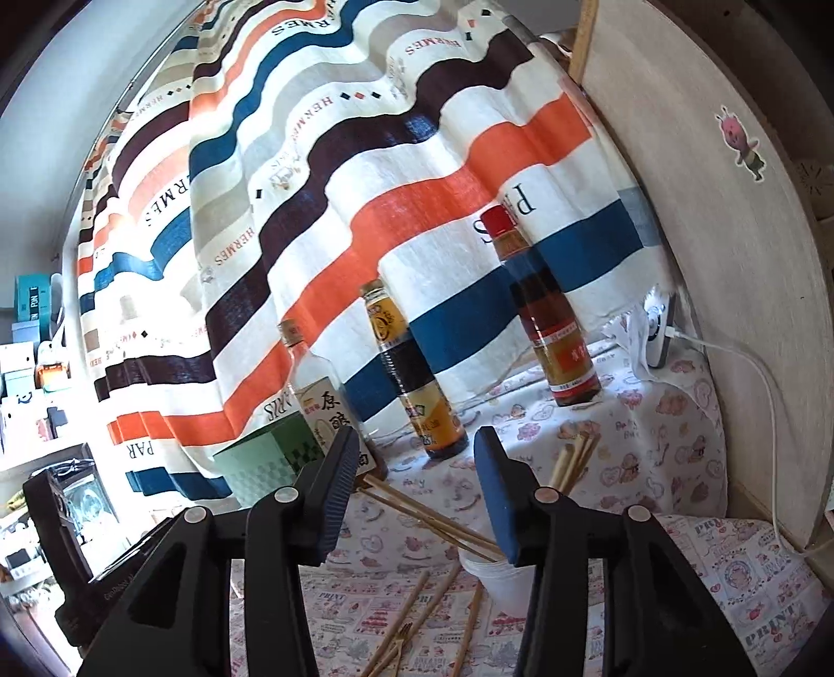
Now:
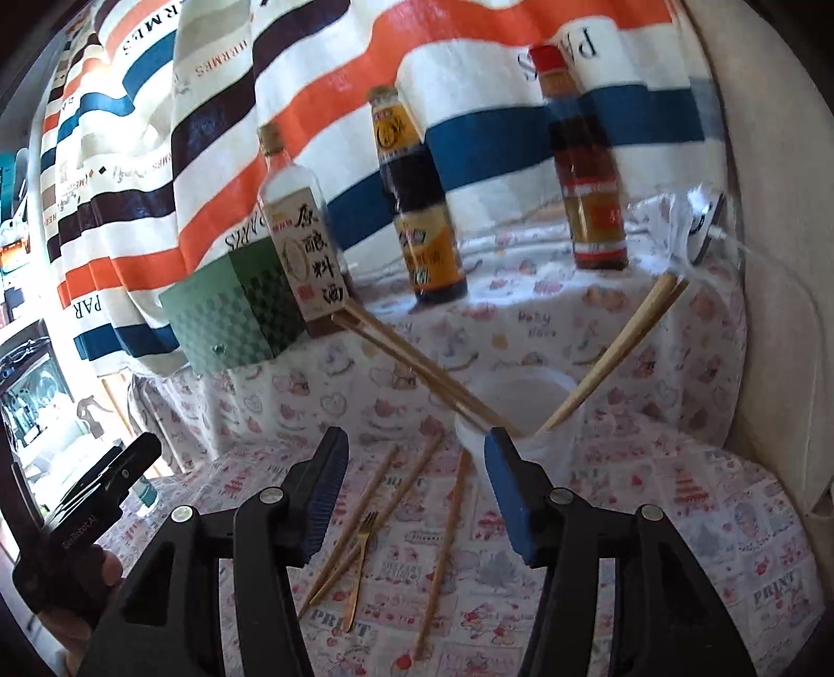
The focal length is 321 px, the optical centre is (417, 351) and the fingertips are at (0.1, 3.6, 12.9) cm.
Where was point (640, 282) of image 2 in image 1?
[608, 406]
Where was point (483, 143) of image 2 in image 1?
[456, 327]
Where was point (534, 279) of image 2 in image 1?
[520, 423]
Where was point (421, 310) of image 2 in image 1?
[432, 466]
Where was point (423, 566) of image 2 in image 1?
[447, 658]
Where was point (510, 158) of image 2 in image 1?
[479, 333]
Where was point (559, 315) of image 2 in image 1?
[540, 454]
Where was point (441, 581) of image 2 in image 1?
[461, 668]
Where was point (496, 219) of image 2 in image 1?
[475, 391]
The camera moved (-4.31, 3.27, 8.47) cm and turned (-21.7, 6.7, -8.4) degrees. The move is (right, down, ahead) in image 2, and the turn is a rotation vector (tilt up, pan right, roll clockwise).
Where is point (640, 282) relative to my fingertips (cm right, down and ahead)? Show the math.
In image 1: (608, 406)
Lens distortion: too large to triangulate
Depth by eye: about 24.4 cm
Right of the camera: about 21.1 cm
Down from the camera: about -6.5 cm
Offset = (right, down, depth) - fingertips = (21.1, -6.5, 24.4) - (0.1, 3.6, 12.9) = (21.0, -10.1, 11.5) cm
Is that point where the fingertips would close? no
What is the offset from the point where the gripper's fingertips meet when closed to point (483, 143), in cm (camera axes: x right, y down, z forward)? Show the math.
In image 1: (456, 327)
Lens distortion: too large to triangulate
Depth by eye: about 22.4 cm
Right of the camera: about 5.6 cm
Down from the camera: about -17.5 cm
Offset = (right, down, depth) - fingertips = (5.6, -17.5, 22.4) - (0.1, 3.6, 12.9) = (5.5, -21.1, 9.5) cm
Is that point where the fingertips would close? no
